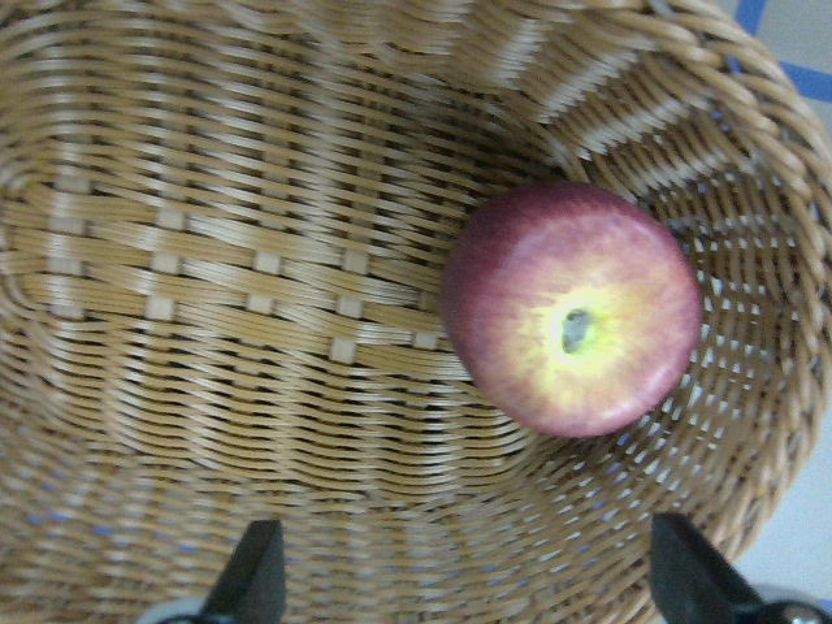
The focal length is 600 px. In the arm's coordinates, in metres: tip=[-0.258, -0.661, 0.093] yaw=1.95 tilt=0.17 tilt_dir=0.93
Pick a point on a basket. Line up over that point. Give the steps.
Basket: at (241, 182)
Going straight down, the gripper lands at: (427, 399)
Offset right in the image ≈ -0.064 m
Offset up in the image ≈ 0.089 m
Image right, in the arm's axes = (cos(yaw), sin(yaw)) = (cos(1.95), sin(1.95)) = (-0.370, 0.929)
Image up, in the arm's axes = (-sin(yaw), cos(yaw)) = (-0.929, -0.370)
Move = offset right × image right + offset up × image up = -0.064 × (-0.370, 0.929) + 0.089 × (-0.929, -0.370) = (-0.059, -0.092) m
Goal = tip + move = (-0.258, -0.661) + (-0.059, -0.092) = (-0.317, -0.753) m
Length of the move = √((-0.059)² + (-0.092)²) = 0.109 m
Lined up before moving (within 0.02 m)? 0.109 ≥ 0.02, so no
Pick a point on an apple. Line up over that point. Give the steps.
Apple: at (573, 299)
Going straight down, the gripper lands at: (427, 399)
Offset right in the image ≈ 0.035 m
Offset up in the image ≈ 0.056 m
Image right, in the arm's axes = (cos(yaw), sin(yaw)) = (cos(1.95), sin(1.95)) = (-0.370, 0.929)
Image up, in the arm's axes = (-sin(yaw), cos(yaw)) = (-0.929, -0.370)
Move = offset right × image right + offset up × image up = 0.035 × (-0.370, 0.929) + 0.056 × (-0.929, -0.370) = (-0.065, 0.012) m
Goal = tip + move = (-0.258, -0.661) + (-0.065, 0.012) = (-0.323, -0.649) m
Length of the move = √((-0.065)² + 0.012²) = 0.066 m
Lined up before moving (within 0.02 m)? 0.066 ≥ 0.02, so no
